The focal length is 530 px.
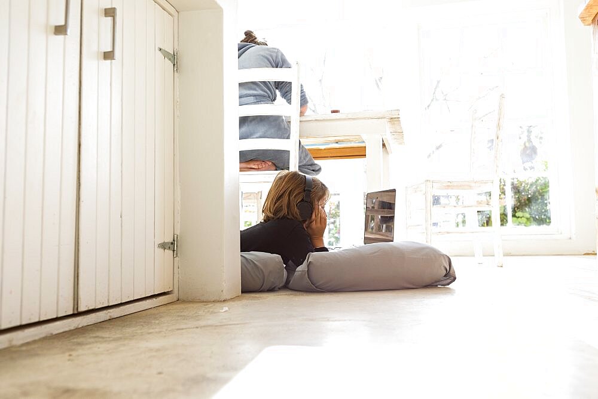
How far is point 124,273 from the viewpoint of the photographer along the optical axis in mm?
1446

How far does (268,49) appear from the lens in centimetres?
291

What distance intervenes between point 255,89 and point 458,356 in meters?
2.18

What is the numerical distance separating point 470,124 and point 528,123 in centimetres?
113

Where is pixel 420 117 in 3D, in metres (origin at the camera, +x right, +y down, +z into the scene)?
(1.11, -0.74, 4.82)

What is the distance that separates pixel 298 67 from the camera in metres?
2.71

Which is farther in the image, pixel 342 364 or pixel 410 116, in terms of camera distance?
pixel 410 116

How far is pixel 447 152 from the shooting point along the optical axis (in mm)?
4824

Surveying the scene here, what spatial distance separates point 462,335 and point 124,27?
119cm

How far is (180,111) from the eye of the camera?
181cm

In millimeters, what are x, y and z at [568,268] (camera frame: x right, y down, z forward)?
(1513, 387, 2975)

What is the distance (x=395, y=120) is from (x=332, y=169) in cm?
229

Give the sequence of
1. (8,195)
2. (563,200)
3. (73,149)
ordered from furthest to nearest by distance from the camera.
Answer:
(563,200)
(73,149)
(8,195)

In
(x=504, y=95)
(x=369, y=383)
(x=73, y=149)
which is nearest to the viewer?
(x=369, y=383)

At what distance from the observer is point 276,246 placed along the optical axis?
6.95 ft

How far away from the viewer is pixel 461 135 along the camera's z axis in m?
4.79

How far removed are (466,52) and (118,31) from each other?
403 centimetres

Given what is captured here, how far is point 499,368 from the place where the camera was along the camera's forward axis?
86 cm

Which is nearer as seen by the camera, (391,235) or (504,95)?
(391,235)

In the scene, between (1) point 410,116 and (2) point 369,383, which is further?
(1) point 410,116

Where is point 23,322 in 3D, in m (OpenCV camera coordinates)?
(-0.56, 0.25, 1.08)

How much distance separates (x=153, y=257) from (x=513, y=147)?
155 inches

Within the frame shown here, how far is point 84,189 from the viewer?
49.8 inches
